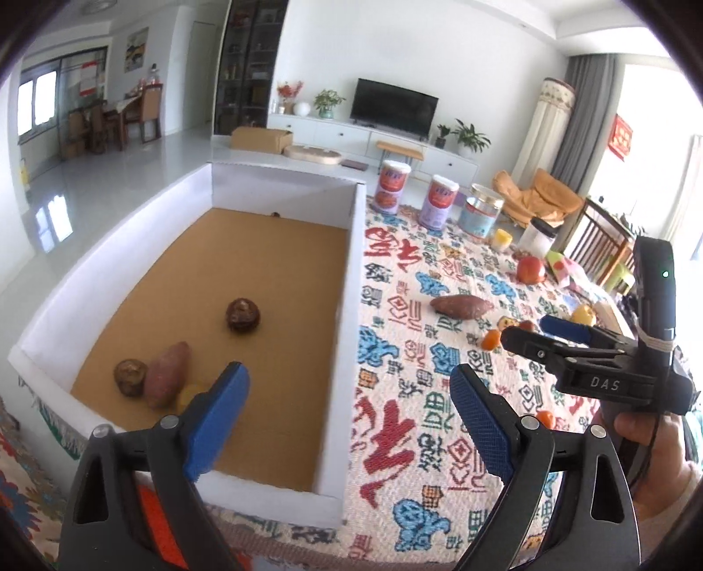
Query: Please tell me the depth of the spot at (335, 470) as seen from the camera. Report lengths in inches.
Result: 5.1 in
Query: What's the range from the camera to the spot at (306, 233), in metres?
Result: 0.475 m
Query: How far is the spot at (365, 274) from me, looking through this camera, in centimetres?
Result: 43.0 cm
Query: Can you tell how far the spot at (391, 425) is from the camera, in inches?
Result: 10.0 in
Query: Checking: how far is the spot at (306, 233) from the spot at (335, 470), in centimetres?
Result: 40.7 cm
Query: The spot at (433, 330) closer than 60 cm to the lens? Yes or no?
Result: yes
